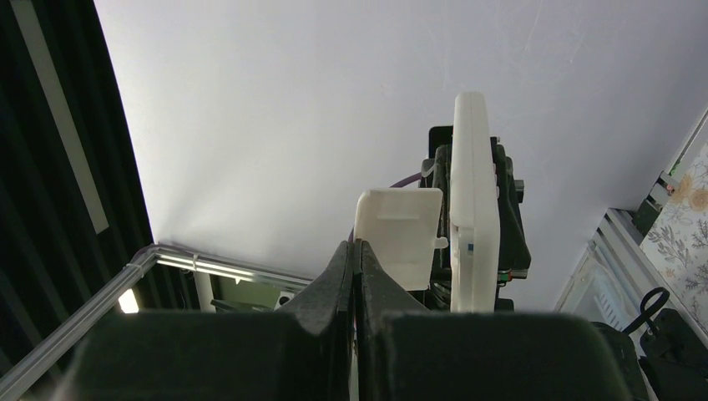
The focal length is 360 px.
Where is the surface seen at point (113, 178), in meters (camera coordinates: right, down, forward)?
(-1.443, -0.156, 2.120)

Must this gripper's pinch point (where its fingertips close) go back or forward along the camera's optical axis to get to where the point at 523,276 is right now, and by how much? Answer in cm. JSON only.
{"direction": "forward", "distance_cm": 6.3}

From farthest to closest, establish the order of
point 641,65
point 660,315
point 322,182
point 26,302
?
point 26,302 > point 322,182 > point 641,65 > point 660,315

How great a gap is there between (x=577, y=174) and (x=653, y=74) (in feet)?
0.55

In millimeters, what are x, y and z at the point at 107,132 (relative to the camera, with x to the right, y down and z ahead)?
(-1363, -393, 1947)

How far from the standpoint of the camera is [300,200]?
28.60 inches

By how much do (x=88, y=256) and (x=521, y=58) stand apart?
2397mm

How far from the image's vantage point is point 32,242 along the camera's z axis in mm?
1696

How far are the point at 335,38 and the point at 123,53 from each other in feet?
1.28

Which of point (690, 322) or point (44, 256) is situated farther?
point (44, 256)

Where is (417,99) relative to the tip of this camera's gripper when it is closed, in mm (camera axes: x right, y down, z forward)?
(96, -185, 425)

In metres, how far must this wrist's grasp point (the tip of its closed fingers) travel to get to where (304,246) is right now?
0.66

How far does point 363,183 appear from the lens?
0.68 metres

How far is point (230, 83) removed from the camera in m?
0.62

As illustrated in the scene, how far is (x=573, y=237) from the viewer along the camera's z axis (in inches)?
25.65

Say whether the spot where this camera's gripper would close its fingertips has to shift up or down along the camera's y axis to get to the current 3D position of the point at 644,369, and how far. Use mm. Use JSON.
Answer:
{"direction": "down", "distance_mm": 156}

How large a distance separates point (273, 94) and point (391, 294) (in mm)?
587

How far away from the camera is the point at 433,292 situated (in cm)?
28.8

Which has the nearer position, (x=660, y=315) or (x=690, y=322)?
(x=690, y=322)

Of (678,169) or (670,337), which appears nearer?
(670,337)

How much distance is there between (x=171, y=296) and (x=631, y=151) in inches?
122.89

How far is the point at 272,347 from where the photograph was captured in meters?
0.03

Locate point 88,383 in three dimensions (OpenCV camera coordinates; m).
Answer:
(-0.023, 0.015, 0.030)

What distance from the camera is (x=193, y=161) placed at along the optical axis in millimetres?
727

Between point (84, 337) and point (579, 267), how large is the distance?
0.93 m

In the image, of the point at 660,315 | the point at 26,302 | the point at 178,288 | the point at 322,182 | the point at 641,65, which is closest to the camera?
the point at 660,315

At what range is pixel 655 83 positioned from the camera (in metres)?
0.50
